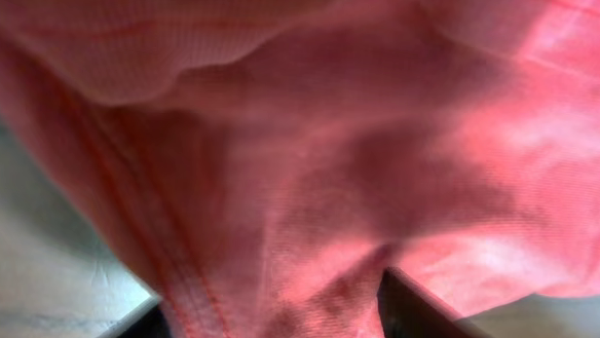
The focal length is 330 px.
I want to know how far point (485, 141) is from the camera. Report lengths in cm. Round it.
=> About 9cm from the camera.
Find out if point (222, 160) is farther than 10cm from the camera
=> No.
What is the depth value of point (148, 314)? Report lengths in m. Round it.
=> 0.06m from the camera.
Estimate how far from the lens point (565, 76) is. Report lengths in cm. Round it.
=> Close to 8cm.
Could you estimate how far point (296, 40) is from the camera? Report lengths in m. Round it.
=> Close to 0.06m.
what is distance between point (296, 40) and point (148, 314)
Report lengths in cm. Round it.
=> roughly 6cm
